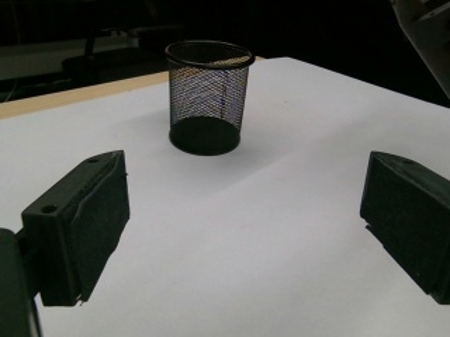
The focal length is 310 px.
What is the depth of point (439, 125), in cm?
45.2
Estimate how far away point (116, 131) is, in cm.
35.9
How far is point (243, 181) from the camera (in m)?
0.300
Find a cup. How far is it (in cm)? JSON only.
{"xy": [203, 129], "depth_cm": 31.4}
